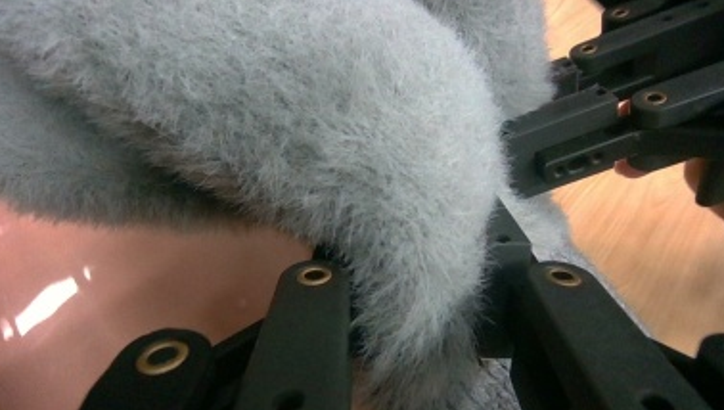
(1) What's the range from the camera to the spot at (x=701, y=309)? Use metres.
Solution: That's 0.308 metres.
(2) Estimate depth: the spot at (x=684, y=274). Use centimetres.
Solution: Roughly 32.1 centimetres.
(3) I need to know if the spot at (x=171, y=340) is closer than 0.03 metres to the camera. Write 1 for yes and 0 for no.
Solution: 0
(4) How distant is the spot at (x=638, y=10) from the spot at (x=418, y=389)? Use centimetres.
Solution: It's about 13.3 centimetres.
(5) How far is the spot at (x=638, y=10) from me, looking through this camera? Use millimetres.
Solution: I'd estimate 127 millimetres.
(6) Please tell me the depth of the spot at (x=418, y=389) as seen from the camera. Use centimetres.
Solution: Approximately 8.0 centimetres.
